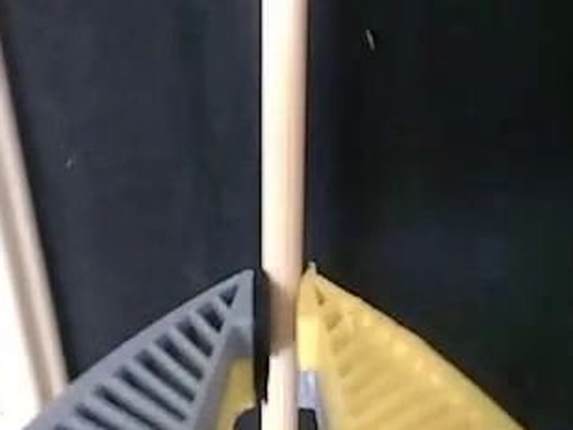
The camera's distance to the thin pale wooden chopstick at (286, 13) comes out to 12 cm.
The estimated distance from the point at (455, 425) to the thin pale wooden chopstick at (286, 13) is 6 cm.
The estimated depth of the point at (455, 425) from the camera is 10 cm.
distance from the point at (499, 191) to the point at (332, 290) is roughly 3 cm
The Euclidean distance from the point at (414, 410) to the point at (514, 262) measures 5 cm.
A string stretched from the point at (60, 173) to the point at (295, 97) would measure 4 cm.
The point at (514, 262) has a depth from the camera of 14 cm.
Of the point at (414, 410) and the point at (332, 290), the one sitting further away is the point at (332, 290).
